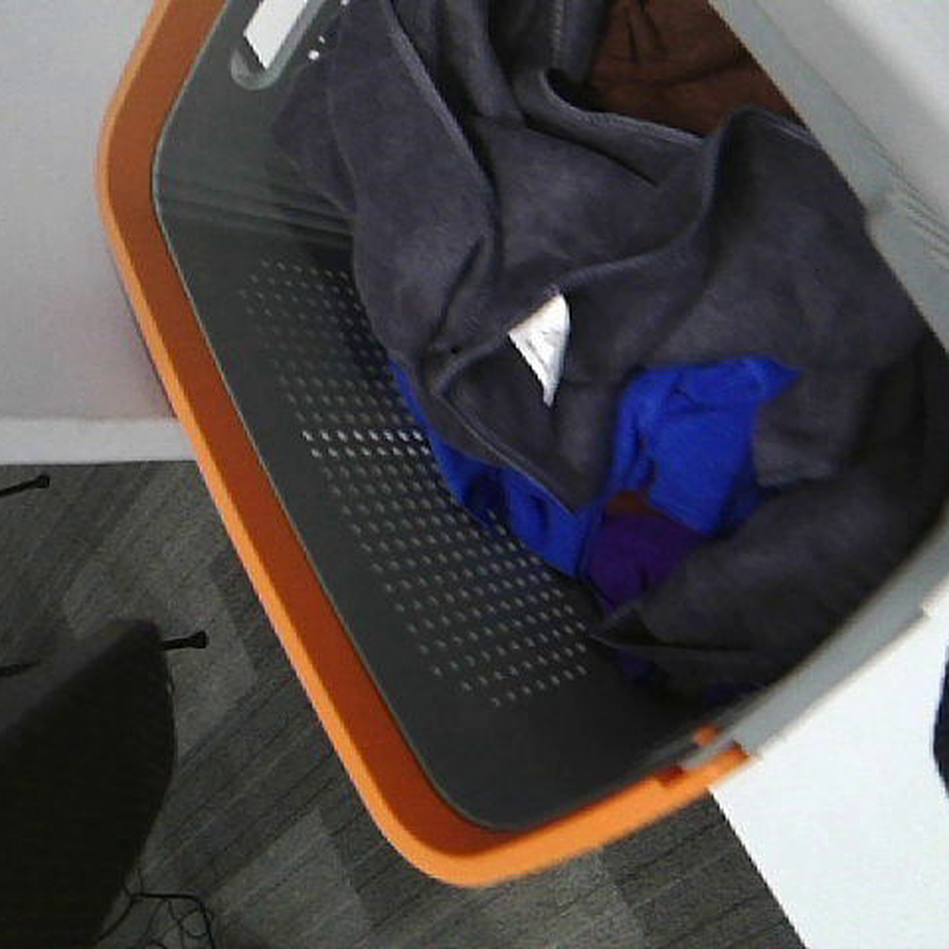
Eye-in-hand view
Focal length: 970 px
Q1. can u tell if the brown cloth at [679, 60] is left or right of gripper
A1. right

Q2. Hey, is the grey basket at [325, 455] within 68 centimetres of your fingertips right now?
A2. yes

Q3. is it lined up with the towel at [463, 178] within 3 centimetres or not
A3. no

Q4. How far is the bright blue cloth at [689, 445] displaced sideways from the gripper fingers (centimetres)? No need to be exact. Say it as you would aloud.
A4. right six centimetres

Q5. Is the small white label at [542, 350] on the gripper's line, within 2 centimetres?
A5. no

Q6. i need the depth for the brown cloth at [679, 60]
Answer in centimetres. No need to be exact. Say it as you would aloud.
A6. forty-five centimetres

